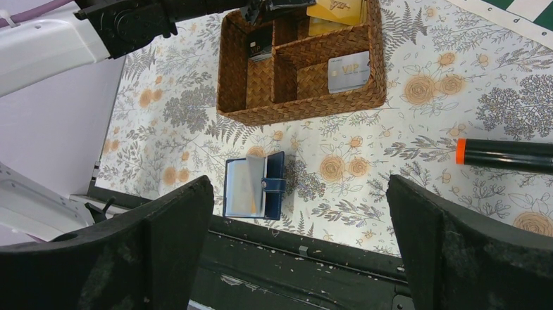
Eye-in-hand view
claw tip to the yellowish card at (337, 8) distance (cm) = 38.8
